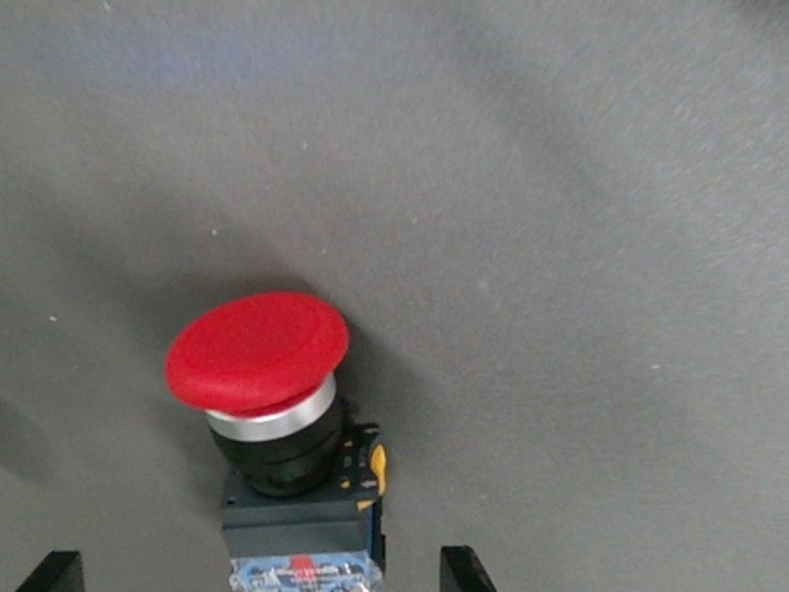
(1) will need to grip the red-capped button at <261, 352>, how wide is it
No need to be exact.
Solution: Close to 4 cm.
